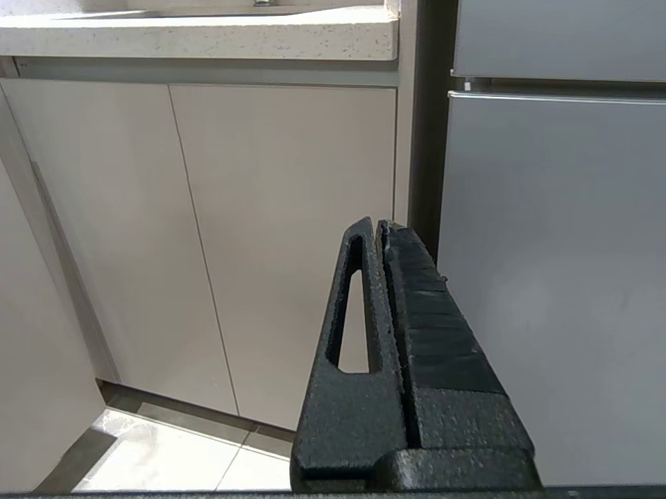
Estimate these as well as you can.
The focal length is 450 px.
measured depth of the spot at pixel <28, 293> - 754 mm
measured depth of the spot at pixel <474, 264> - 498 mm
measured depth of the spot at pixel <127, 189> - 716 mm
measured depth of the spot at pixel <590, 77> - 374 mm
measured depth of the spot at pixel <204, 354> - 866 mm
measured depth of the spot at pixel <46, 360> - 807 mm
